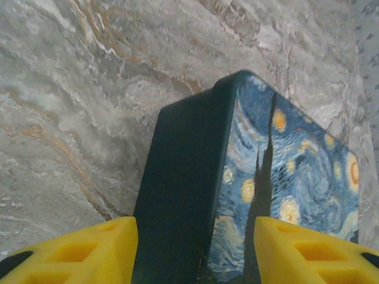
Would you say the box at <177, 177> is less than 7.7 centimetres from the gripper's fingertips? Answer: Yes.
